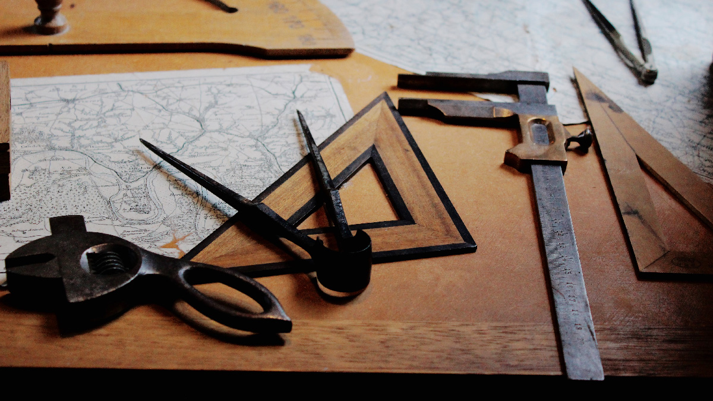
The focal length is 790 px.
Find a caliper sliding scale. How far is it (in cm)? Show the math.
Pixel: (545, 183)
Edges: (481, 75), (603, 377)
Span in pixels = √((603 - 481)² + (377 - 75)²) = 326 px
Real span ≈ 27.0 cm
Depth = focal length · real span / span in pixels = 790 · 27.0 / 326 = 65.4 cm
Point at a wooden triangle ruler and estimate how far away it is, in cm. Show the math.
Pixel: (342, 163)
Edges: (184, 256), (434, 177)
Span in pixels = √((434 - 184)² + (256 - 177)²) = 262 px
Real span ≈ 20.0 cm
Depth = focal length · real span / span in pixels = 790 · 20.0 / 262 = 60.3 cm
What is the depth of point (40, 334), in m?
0.493
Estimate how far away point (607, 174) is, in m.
0.661
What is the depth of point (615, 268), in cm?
57.0
